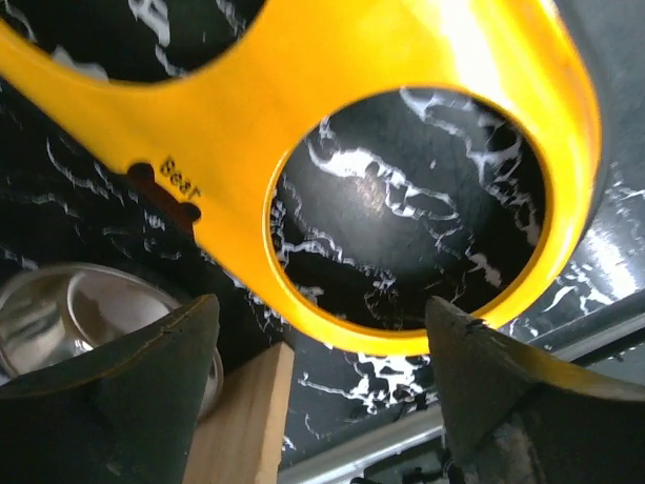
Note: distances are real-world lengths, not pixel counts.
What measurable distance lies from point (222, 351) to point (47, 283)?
11.8cm

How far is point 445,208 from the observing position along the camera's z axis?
0.748ft

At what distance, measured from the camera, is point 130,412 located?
0.264 feet

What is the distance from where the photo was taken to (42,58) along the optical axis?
16.0 cm

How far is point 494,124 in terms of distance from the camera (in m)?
0.204

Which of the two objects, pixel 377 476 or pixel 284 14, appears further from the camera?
pixel 377 476

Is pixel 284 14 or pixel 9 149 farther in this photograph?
pixel 9 149

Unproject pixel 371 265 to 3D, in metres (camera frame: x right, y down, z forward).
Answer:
(0.030, 0.014, 0.250)

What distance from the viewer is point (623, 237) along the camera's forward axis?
9.13 inches

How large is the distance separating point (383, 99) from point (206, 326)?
0.136 metres

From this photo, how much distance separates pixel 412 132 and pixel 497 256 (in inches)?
3.64

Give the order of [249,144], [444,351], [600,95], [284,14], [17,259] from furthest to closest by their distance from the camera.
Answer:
[17,259] → [600,95] → [249,144] → [284,14] → [444,351]

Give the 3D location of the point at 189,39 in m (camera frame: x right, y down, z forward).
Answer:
(-0.062, -0.094, 0.191)

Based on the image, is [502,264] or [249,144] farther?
[502,264]

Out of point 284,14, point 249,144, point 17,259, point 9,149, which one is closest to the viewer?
point 284,14

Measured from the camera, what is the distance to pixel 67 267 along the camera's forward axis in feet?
0.700

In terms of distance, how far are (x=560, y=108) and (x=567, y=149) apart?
0.057 ft

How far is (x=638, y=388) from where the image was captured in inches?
2.84

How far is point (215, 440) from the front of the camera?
0.817 ft

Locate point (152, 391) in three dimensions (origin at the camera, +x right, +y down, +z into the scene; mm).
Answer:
(-38, 33, 90)

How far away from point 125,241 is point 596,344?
1.046ft

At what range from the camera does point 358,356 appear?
28.9 cm

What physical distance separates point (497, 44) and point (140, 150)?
146mm
